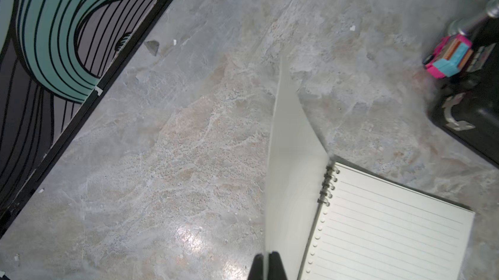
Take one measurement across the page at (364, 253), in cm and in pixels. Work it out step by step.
Real size ≈ 18.0 cm
Edges: (311, 239), (456, 278)
Apparent size = √((456 - 311)² + (278 - 239)²) = 150 px
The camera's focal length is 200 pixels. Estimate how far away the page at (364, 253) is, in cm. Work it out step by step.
Depth = focal length · real size / apparent size = 200 · 18.0 / 150 = 24.0 cm
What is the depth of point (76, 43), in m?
0.252
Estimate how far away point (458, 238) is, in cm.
24.2
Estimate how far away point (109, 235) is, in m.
0.247
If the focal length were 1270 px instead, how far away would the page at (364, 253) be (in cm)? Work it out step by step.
Depth = focal length · real size / apparent size = 1270 · 18.0 / 150 = 152.4 cm
